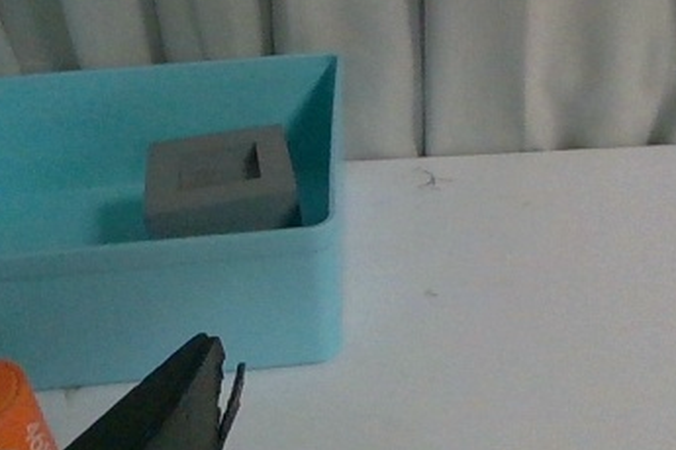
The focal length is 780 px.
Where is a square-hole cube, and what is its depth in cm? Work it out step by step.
Pixel: (214, 184)
Opposite edges: (146, 191), (294, 174)
Apparent span = √((294 - 146)² + (191 - 174)²) = 149 px
Actual span ≈ 8.7 cm
Depth = focal length · actual span / apparent span = 780 · 8.7 / 149 = 45.5 cm
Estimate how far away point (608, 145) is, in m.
0.66
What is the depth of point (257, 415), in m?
0.42
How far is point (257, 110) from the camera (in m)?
0.60
